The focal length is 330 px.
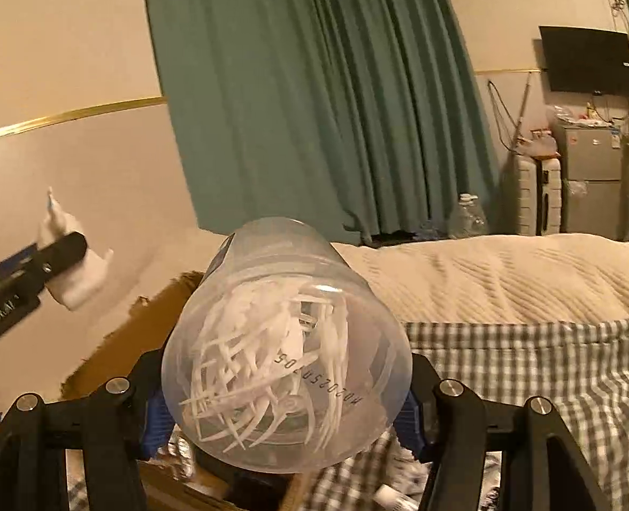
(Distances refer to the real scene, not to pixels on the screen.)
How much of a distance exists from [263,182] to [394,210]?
4.444ft

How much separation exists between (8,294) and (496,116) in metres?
2.353

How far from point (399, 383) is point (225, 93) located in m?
1.343

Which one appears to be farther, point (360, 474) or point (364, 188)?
point (364, 188)

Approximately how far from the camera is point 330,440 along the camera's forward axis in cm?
8.2

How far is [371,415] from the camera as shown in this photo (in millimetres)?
83

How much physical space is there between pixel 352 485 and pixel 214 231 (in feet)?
3.271

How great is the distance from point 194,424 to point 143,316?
332 millimetres

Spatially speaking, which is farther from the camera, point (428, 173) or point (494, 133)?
point (428, 173)

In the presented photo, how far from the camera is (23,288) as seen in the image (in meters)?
0.107

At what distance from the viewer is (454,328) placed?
41.9cm

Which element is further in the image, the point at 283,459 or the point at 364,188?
the point at 364,188

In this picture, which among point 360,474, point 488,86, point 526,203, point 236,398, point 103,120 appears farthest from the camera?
point 488,86

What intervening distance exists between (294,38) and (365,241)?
143.1cm

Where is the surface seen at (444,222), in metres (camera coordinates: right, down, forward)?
(0.945, -0.231, 2.263)

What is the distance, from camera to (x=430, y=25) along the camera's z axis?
5.661 feet

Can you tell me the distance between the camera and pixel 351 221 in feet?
7.245

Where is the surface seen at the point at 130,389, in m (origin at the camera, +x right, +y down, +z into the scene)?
(-0.046, 0.035, 0.070)

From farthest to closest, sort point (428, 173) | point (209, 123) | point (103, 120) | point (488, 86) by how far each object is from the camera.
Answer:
point (428, 173) > point (488, 86) > point (209, 123) > point (103, 120)

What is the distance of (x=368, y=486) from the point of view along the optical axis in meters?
0.287

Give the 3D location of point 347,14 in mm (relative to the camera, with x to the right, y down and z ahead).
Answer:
(283, -1743, 1936)

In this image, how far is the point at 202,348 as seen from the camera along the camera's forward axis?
0.076 metres

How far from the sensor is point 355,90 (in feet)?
7.163
